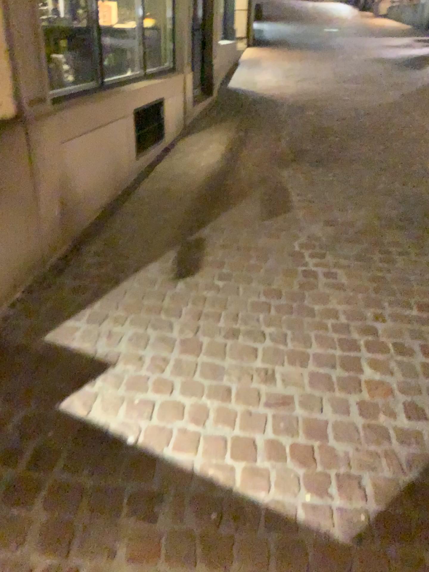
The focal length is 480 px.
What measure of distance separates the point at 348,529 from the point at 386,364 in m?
0.74

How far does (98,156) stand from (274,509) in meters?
2.16

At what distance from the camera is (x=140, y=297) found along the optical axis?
2.16m

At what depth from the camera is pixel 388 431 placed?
5.16ft

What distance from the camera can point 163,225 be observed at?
2811 mm

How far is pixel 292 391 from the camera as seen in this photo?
1.70 m

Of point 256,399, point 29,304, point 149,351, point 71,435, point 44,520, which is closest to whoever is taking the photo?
point 44,520

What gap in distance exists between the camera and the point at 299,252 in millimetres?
2582

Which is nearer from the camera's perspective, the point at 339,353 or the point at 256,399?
the point at 256,399

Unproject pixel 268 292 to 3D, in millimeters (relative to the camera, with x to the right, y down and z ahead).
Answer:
(255, 60, 2229)

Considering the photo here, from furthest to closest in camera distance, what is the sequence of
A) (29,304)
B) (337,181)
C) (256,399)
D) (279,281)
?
(337,181) → (279,281) → (29,304) → (256,399)

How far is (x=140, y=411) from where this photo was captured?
5.19 feet

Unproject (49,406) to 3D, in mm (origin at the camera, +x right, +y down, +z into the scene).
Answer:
(-545, 421, 1583)

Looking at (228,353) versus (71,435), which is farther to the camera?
(228,353)

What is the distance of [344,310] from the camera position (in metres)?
2.13

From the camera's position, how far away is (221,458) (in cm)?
145

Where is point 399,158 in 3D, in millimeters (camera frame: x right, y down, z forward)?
(1575, -1024, 4035)

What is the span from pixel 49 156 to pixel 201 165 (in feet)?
5.56

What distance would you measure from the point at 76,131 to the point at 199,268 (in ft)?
3.14

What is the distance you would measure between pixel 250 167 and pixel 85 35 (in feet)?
4.92

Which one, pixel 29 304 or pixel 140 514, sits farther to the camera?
pixel 29 304

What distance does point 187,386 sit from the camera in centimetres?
170

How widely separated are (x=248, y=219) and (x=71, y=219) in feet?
3.44
